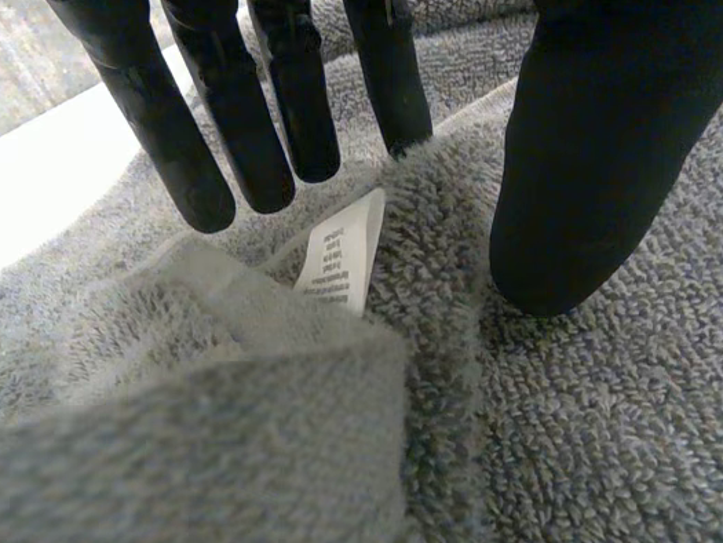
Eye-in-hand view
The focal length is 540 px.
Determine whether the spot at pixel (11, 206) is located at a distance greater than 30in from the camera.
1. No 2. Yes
1.
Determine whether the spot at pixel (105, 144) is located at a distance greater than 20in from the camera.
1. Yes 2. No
2.
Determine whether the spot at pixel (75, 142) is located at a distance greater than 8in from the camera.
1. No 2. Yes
2.
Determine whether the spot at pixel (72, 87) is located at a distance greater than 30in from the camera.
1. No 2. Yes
1.
